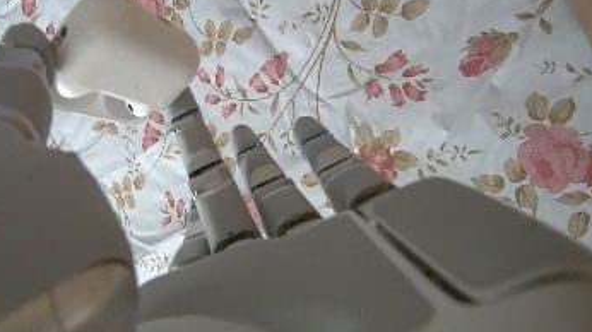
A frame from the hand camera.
Input: How much distance separates the camera from the case at (125, 47)?
(A) 2.7 centimetres
(B) 10.8 centimetres
(C) 21.4 centimetres
(D) 5.4 centimetres
Output: (B) 10.8 centimetres
Input: In this picture, how far from the camera is the spot at pixel (544, 154)?
(A) 43.4 centimetres
(B) 68.2 centimetres
Output: (A) 43.4 centimetres
Input: Can you measure the case at (125, 47) to the spot at pixel (2, 7)?
(A) 109.0 centimetres
(B) 57.1 centimetres
Output: (B) 57.1 centimetres
Input: Find which of the spot at pixel (69, 45) and the spot at pixel (2, 7) lies farther from the camera.
(A) the spot at pixel (2, 7)
(B) the spot at pixel (69, 45)
Output: (A) the spot at pixel (2, 7)
Input: Give me the range from the camera to the spot at pixel (586, 65).
(A) 74.1 centimetres
(B) 42.1 centimetres
Output: (B) 42.1 centimetres
Input: how far away is the spot at pixel (243, 110) from the spot at pixel (69, 45)
(A) 17.3 centimetres
(B) 81.1 centimetres
(C) 175.5 centimetres
(D) 37.5 centimetres
Output: (D) 37.5 centimetres
Input: The spot at pixel (5, 113) vs the spot at pixel (243, 110): is the first one farther from the camera?
(A) Yes
(B) No
Output: (B) No
Input: How far from the camera would you say the spot at pixel (194, 125) is?
(A) 4.6 centimetres
(B) 8.2 centimetres
(C) 14.5 centimetres
(D) 25.5 centimetres
Output: (C) 14.5 centimetres
